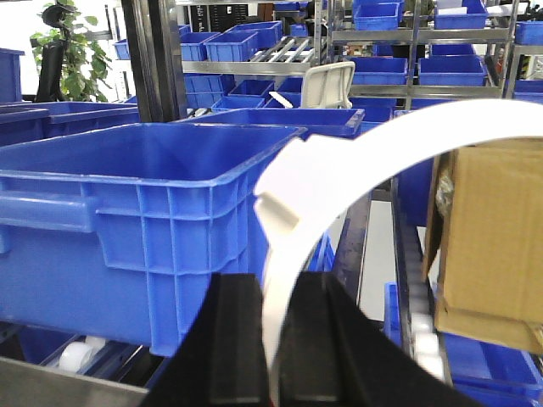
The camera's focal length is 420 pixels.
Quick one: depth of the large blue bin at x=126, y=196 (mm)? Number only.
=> 344
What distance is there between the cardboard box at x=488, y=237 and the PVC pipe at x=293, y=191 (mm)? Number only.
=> 340
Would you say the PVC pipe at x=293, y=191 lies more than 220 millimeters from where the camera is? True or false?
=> False.
